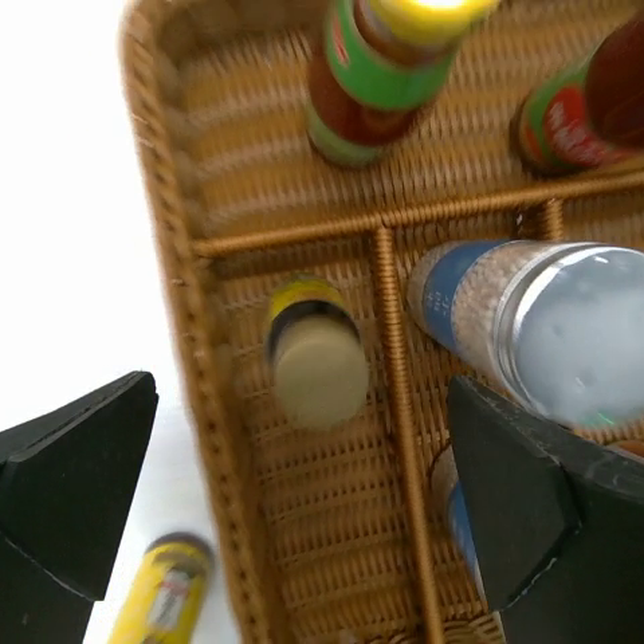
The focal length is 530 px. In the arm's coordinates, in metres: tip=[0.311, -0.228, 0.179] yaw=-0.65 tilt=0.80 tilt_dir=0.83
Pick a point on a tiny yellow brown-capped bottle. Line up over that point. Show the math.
Tiny yellow brown-capped bottle: pixel (158, 613)
Where the gripper would land: (296, 379)
Error right in the image ≈ -0.064 m
Error up in the image ≈ -0.133 m
Image right, in the arm's axes = (cos(yaw), sin(yaw)) = (cos(-0.65), sin(-0.65)) = (0.796, -0.605)
Image up, in the arm's axes = (-sin(yaw), cos(yaw)) = (0.605, 0.796)
Move = error right * image right + error up * image up = -0.064 * (0.796, -0.605) + (-0.133) * (0.605, 0.796) = (-0.131, -0.067) m
New position = tip + move = (0.311, -0.228) + (-0.131, -0.067) = (0.180, -0.295) m
Length of the move = sqrt((-0.131)^2 + (-0.067)^2) = 0.147 m
Already lined up (within 0.02 m)? 0.147 >= 0.02, so no
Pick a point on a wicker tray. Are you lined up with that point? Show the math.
Wicker tray: pixel (341, 553)
Where the gripper would land: (296, 379)
Error right in the image ≈ 0.034 m
Error up in the image ≈ -0.140 m
Image right, in the arm's axes = (cos(yaw), sin(yaw)) = (cos(-0.65), sin(-0.65)) = (0.796, -0.605)
Image up, in the arm's axes = (-sin(yaw), cos(yaw)) = (0.605, 0.796)
Move = error right * image right + error up * image up = 0.034 * (0.796, -0.605) + (-0.140) * (0.605, 0.796) = (-0.058, -0.132) m
New position = tip + move = (0.311, -0.228) + (-0.058, -0.132) = (0.253, -0.360) m
Length of the move = sqrt((-0.058)^2 + (-0.132)^2) = 0.144 m
Lined up (within 0.02 m)? 0.144 >= 0.02, so no
